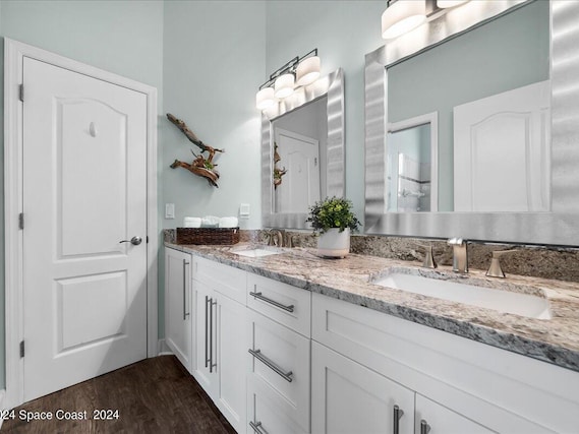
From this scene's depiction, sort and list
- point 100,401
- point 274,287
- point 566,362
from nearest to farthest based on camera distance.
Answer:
point 566,362, point 274,287, point 100,401

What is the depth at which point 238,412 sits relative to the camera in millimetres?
1320

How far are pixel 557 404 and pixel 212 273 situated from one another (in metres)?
1.41

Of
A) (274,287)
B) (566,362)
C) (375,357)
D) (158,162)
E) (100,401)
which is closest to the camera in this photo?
(566,362)

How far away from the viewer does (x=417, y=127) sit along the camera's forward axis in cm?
129

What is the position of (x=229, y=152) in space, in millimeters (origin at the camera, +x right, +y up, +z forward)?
(-499, 540, 2408)

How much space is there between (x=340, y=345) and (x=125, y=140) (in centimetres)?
204

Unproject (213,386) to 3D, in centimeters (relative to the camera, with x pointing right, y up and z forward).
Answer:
(-41, -92, 155)

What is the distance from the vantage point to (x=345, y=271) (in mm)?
1059

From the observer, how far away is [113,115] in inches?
79.5

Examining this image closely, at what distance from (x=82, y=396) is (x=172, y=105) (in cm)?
205

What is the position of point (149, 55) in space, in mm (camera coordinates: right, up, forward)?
(-1067, 1237, 2216)

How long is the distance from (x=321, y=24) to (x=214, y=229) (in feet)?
5.12

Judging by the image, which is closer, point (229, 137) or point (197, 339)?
point (197, 339)

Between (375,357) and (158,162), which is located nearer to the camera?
(375,357)

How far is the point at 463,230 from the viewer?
1134mm

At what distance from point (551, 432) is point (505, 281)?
1.71ft

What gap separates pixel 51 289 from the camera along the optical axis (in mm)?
1799

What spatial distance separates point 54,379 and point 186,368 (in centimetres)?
76

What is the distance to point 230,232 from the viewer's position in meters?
2.16

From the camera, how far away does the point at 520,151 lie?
3.24 feet

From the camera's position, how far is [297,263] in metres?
1.27

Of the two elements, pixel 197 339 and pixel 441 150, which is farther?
pixel 197 339
